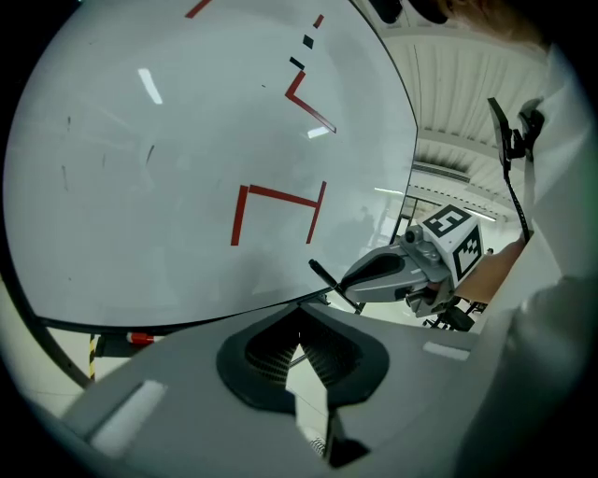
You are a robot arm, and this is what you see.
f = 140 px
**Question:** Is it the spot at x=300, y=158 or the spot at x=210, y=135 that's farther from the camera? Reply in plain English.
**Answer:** The spot at x=300, y=158 is farther.

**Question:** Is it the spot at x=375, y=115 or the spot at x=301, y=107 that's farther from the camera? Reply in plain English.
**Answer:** Looks like the spot at x=375, y=115.

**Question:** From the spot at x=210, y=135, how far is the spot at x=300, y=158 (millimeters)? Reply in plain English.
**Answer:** I get 127 mm.

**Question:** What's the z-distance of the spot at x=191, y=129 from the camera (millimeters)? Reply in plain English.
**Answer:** 102 mm, roughly.

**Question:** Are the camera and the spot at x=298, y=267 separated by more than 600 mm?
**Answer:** No.

